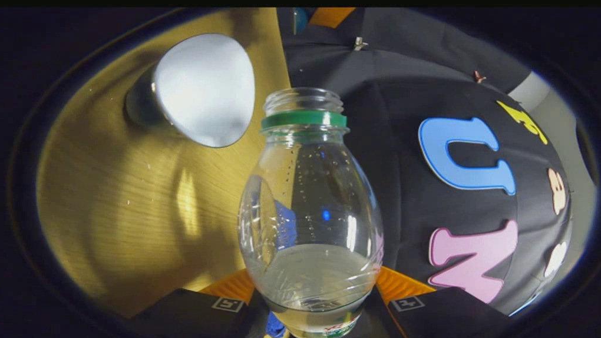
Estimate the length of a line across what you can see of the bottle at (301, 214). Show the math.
True span ≈ 6.3 cm
Endpoints: (239, 214), (380, 214)
Span in pixels = 380 − 239 = 141 px
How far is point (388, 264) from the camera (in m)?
0.385
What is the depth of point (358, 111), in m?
0.415
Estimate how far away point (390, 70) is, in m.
0.333
